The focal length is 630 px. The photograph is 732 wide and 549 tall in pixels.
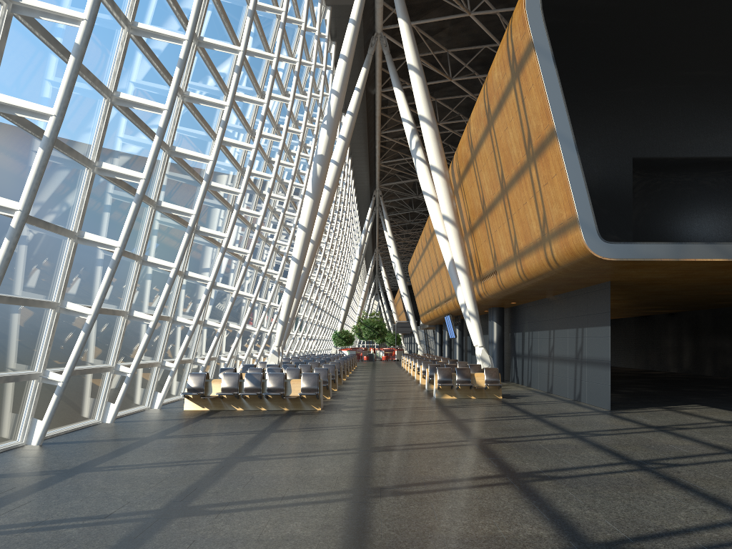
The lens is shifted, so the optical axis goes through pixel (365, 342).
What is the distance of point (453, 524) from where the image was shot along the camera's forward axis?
5.51 metres

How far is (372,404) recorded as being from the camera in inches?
642

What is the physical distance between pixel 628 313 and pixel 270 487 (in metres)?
28.0

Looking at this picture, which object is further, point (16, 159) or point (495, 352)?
point (495, 352)

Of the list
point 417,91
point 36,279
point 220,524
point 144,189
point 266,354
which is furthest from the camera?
point 266,354

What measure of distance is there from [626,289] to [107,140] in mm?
13153

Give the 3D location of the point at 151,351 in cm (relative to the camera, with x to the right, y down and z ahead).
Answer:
(-494, 19, 1451)

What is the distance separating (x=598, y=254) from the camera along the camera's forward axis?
438 inches

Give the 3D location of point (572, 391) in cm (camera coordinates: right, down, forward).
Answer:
(575, 135, 1758)

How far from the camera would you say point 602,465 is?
8189 millimetres

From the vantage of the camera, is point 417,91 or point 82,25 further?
point 417,91

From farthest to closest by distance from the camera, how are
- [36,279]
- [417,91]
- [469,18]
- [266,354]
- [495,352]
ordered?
[469,18], [266,354], [495,352], [417,91], [36,279]

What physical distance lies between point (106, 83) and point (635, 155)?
13431mm

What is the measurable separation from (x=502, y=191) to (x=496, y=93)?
2499mm

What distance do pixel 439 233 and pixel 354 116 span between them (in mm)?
6034

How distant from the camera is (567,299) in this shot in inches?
710

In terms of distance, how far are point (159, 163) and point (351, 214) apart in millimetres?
35847

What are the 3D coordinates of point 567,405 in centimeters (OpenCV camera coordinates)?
(509, 159, 1593)

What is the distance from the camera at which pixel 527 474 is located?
761 cm

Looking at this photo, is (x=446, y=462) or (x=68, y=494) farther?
(x=446, y=462)

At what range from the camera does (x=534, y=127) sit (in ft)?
39.8

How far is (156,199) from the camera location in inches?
489

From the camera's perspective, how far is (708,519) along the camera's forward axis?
5664 mm
